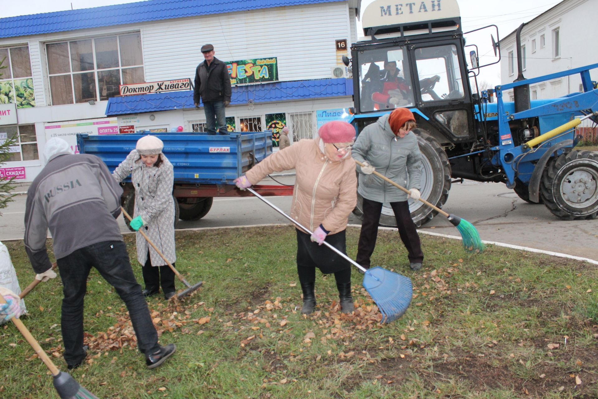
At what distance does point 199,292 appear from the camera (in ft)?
16.1

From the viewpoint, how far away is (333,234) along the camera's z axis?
393 centimetres

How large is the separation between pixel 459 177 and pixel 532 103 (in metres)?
1.69

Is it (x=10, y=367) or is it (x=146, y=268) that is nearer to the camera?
(x=10, y=367)

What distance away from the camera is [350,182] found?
3.77 meters

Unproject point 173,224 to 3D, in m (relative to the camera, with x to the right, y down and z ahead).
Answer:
(-1.28, 0.25, 4.71)

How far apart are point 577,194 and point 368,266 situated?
3.86 m

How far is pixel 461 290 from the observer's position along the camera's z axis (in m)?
4.40

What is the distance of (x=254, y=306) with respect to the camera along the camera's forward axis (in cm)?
448

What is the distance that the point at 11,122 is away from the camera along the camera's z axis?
20.7 m

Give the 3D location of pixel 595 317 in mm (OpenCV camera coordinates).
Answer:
(2265, 902, 3547)

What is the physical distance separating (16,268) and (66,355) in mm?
3427

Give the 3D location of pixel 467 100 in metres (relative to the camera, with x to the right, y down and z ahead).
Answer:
(2.56, -1.51, 7.07)

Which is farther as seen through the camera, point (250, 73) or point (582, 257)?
point (250, 73)

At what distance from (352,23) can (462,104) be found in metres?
14.2

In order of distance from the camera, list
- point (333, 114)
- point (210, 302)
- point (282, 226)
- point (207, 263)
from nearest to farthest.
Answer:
point (210, 302)
point (207, 263)
point (282, 226)
point (333, 114)

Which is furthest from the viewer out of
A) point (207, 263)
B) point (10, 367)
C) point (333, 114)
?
point (333, 114)

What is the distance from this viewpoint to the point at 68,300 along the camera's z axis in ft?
11.0

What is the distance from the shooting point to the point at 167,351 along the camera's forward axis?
3.48 m

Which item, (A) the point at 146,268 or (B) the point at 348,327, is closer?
(B) the point at 348,327

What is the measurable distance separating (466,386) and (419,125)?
5.10m

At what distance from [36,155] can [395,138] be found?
20824 millimetres

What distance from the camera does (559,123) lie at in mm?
7332
